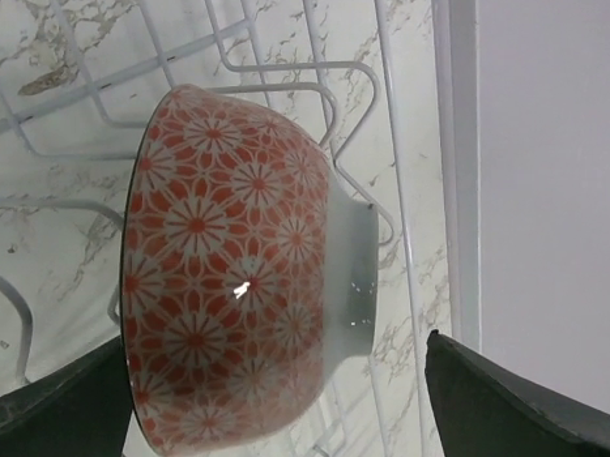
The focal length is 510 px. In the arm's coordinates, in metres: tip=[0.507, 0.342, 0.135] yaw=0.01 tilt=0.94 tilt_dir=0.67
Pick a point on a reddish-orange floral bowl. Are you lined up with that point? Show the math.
Reddish-orange floral bowl: pixel (250, 268)
Spot straight below the gripper: (279, 346)
Error right in the image ≈ -0.021 m
Error up in the image ≈ 0.032 m
Image right, in the arm's axes = (cos(yaw), sin(yaw)) = (cos(0.01), sin(0.01)) = (1.000, 0.010)
Image up, in the arm's axes = (-sin(yaw), cos(yaw)) = (-0.010, 1.000)
Move = error right * image right + error up * image up = -0.021 * (1.000, 0.010) + 0.032 * (-0.010, 1.000) = (-0.021, 0.032) m
Target = tip + move = (0.507, 0.342) + (-0.021, 0.032) = (0.486, 0.374) m
Length of the move = sqrt((-0.021)^2 + 0.032^2) = 0.038 m
Lined up (within 0.02 m)? 0.038 >= 0.02, so no
